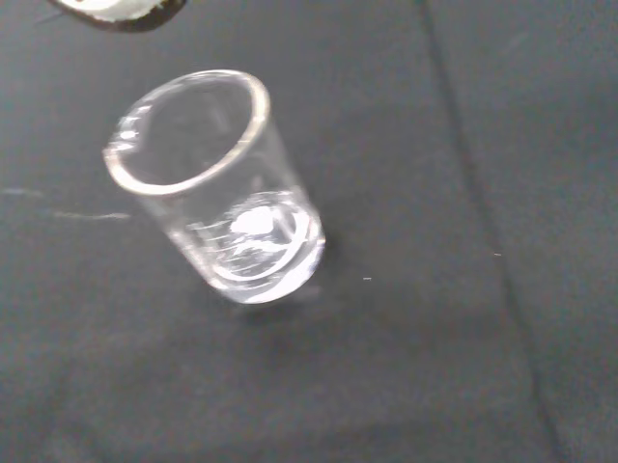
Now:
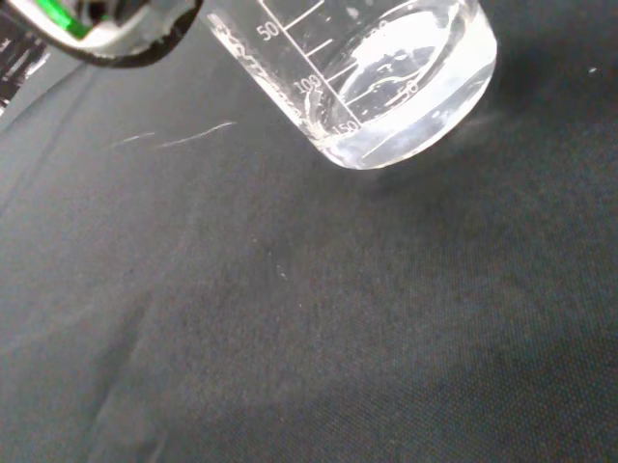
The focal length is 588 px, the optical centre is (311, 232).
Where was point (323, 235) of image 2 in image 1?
[211, 344]
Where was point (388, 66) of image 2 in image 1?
[262, 258]
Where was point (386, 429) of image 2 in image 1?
out of view
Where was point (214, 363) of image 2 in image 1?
[138, 423]
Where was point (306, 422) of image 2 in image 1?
out of view
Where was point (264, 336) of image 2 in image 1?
[174, 408]
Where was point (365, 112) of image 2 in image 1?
[246, 281]
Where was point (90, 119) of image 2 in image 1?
out of view
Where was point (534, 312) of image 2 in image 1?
[327, 416]
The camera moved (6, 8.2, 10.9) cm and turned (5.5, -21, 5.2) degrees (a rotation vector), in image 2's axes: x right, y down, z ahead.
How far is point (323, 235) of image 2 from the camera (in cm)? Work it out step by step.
Match in image 1: (211, 344)
Lens distortion: small
With the camera's turn undone = (211, 344) rotated by (-5.5, 21, -5.2) degrees = (443, 404)
Shift in y = 404 − 235 = 169 px
Pixels from centre = 404 − 232 = 172 px
Depth = (focal length × move down − pixels from centre × move ahead) / shift = (588 × 8.2 − 172 × 10.9) / 169 = (4821.6 − 1874.8) / 169 = 2946.8 / 169 = 17.4 cm
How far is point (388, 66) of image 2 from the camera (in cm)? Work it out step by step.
Match in image 1: (262, 258)
Lens distortion: small
With the camera's turn undone = (262, 258) rotated by (-5.5, 21, -5.2) degrees = (488, 312)
Shift in y = 312 − 66 = 246 px
Pixels from centre = 312 − 232 = 80 px
Depth = (focal length × move down − pixels from centre × move ahead) / shift = (588 × 8.2 − 80 × 10.9) / 246 = (4821.6 − 872) / 246 = 3949.6 / 246 = 16.1 cm
